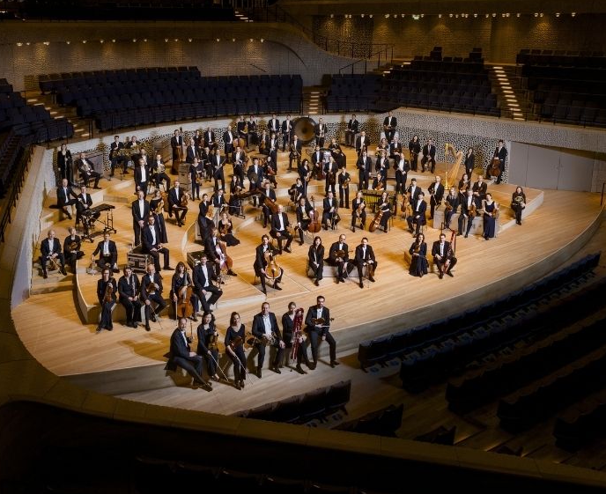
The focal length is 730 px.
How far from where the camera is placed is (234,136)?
21.6 metres

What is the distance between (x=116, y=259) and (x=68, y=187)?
3515 millimetres

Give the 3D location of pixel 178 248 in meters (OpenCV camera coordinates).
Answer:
(-2.45, 0.04, 14.32)

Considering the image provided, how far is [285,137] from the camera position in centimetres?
2203

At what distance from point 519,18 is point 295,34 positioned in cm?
791

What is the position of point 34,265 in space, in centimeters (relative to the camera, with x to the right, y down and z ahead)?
(-488, 34, 1325)

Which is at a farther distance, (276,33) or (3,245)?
(276,33)

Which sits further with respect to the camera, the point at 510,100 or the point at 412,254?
the point at 510,100

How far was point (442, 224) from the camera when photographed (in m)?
15.8

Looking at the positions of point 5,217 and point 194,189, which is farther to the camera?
point 194,189

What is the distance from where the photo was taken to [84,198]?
14855 mm

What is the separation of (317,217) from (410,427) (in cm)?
733

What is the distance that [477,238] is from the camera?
15.8 m

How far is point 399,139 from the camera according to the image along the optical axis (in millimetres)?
23542

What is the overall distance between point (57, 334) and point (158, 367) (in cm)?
198

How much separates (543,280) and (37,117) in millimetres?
12905

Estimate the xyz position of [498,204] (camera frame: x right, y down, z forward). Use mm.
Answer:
(4851, -1046, 18040)

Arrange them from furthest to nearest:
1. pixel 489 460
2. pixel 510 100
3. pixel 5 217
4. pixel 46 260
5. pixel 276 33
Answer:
pixel 276 33
pixel 510 100
pixel 46 260
pixel 5 217
pixel 489 460

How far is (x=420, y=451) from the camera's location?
6.25 metres

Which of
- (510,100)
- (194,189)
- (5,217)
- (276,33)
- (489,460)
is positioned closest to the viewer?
(489,460)

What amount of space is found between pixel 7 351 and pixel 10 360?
0.76ft

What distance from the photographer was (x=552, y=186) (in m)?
20.6

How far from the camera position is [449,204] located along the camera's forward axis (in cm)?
1571
